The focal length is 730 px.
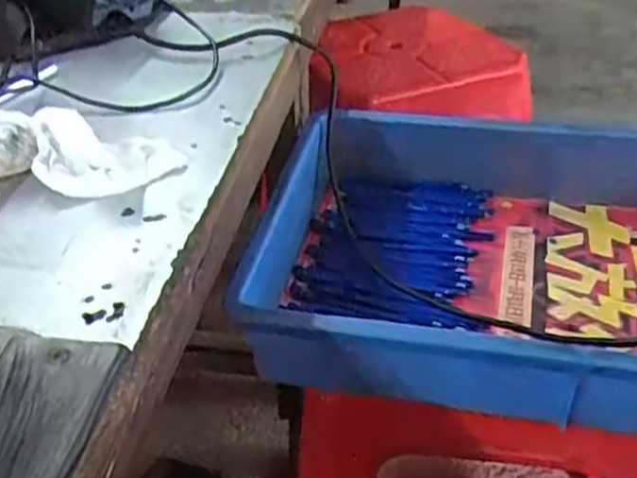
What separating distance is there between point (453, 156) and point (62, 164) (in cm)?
37.7

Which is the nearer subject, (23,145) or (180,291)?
(180,291)

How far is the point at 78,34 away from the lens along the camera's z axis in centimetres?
60.0

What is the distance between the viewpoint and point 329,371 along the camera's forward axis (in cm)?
48.4

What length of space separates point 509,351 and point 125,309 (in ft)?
0.74

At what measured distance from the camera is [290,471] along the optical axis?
1017mm

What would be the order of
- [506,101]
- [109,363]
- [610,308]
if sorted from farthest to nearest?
[506,101] > [610,308] > [109,363]

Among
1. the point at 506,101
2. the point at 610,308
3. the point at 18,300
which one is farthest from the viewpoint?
the point at 506,101

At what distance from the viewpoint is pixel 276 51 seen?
23.17 inches

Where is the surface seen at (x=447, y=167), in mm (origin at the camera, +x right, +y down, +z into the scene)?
(121, -67, 690)

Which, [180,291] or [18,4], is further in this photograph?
[18,4]

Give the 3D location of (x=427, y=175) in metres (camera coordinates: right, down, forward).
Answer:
(0.104, -0.060, 0.699)

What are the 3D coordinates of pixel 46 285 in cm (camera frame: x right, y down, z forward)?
(-12.7, 2.2, 34.0)

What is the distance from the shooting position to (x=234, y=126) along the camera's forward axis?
481mm

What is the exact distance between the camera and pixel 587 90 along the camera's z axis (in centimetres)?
212.6

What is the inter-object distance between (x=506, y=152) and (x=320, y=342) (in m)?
0.30

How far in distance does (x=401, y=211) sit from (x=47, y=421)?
0.45m

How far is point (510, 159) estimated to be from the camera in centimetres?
66.5

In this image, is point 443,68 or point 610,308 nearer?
point 610,308

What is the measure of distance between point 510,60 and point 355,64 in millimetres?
218

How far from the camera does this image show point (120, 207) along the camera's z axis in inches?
15.66

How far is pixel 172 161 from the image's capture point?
0.44m

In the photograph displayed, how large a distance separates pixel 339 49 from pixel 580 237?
55.1 centimetres
